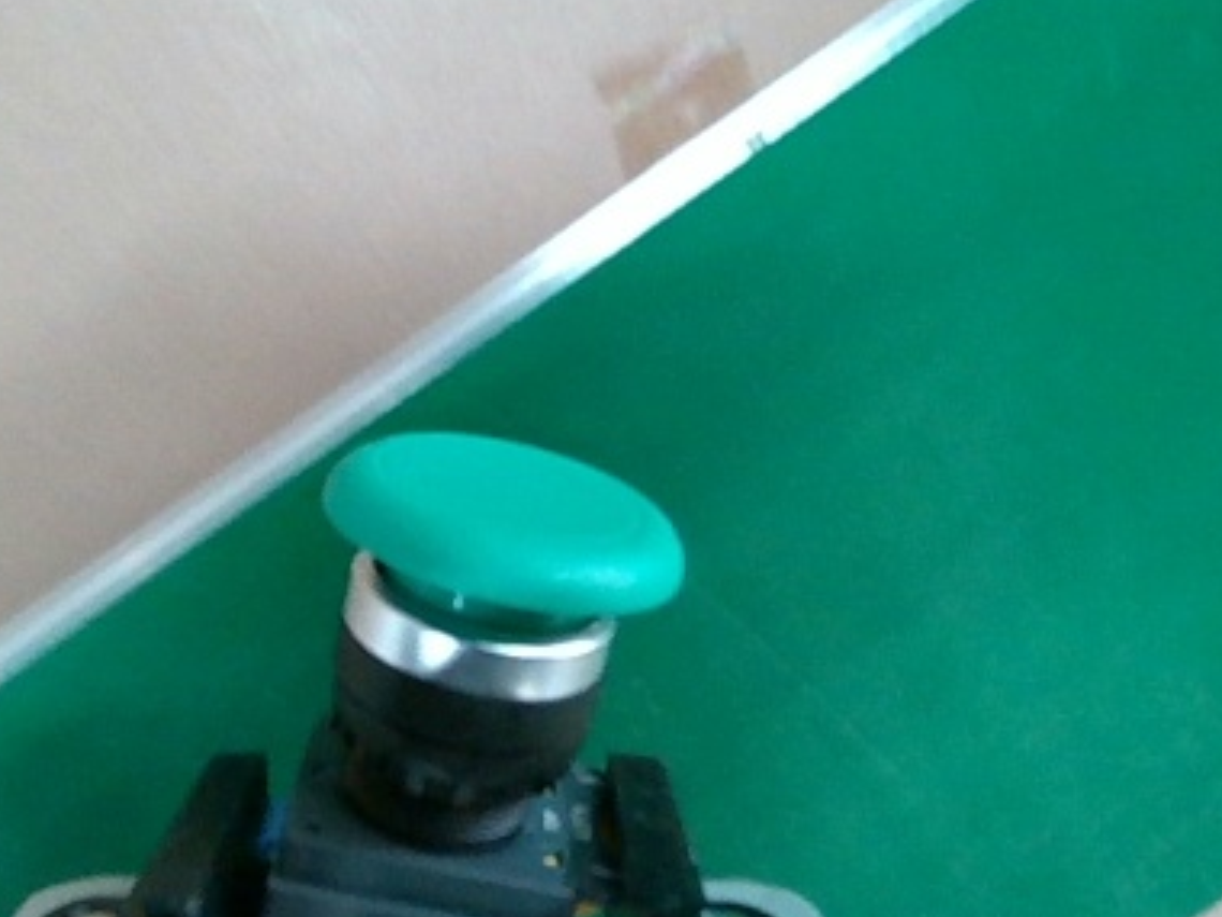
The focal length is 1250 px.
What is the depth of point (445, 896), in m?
0.13
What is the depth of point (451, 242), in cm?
24.0
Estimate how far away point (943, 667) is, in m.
0.19
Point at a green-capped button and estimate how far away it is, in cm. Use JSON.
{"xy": [503, 526], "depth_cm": 12.6}
